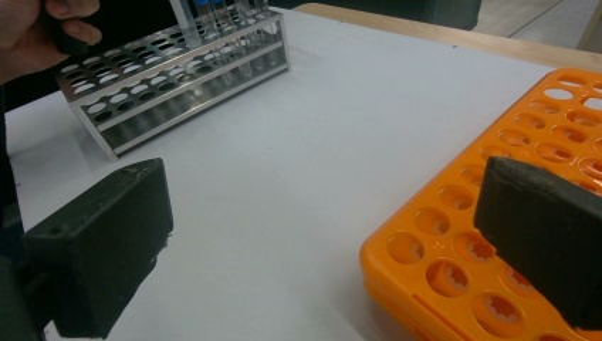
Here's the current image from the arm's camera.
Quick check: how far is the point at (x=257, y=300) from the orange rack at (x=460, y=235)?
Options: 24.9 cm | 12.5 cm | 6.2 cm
12.5 cm
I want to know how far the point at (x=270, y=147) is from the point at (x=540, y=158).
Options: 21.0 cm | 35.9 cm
21.0 cm
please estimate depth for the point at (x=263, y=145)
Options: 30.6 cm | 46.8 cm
30.6 cm
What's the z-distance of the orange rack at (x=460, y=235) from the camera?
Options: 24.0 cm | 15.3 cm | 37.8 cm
15.3 cm
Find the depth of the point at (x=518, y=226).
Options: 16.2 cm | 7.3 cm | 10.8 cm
7.3 cm
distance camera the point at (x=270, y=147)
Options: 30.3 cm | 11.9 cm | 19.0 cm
30.3 cm
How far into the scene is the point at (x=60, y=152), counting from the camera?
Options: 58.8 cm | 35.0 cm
35.0 cm
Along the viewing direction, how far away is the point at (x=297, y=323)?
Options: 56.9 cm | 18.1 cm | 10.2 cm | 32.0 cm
18.1 cm
